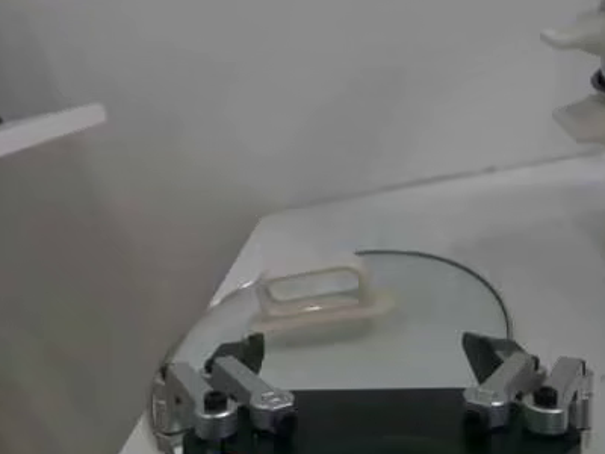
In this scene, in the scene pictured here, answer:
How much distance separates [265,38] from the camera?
2.089ft

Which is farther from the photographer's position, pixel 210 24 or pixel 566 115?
pixel 210 24

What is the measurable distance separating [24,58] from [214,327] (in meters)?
0.490

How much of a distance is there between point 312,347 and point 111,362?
1.975 ft

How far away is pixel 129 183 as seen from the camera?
2.436 feet

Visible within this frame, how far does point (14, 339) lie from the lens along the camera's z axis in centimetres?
88.2

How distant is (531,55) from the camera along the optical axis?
1.957 ft

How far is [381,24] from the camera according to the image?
60.9cm

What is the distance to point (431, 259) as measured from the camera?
478mm

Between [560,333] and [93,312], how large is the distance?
729 mm

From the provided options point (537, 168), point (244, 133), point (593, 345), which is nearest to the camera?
point (593, 345)

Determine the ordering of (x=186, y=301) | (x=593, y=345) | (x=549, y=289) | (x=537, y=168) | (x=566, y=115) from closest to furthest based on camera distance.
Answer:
1. (x=593, y=345)
2. (x=566, y=115)
3. (x=549, y=289)
4. (x=537, y=168)
5. (x=186, y=301)

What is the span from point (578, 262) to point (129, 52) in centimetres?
59.2

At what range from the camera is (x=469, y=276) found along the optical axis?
43.5cm

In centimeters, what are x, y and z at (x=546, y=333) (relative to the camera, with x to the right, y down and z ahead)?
(17.4, 7.6, 34.1)

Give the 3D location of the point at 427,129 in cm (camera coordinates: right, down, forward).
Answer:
(16.8, -13.0, 65.2)

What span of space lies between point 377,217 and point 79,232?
46.6 cm

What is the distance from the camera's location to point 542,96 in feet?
2.014

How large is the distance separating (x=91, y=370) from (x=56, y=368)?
0.205ft

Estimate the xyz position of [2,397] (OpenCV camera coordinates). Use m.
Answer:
(-0.545, 0.310, 0.942)

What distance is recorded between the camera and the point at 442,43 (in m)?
0.608

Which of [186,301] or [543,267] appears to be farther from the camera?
[186,301]

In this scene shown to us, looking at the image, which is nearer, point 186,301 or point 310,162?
point 310,162
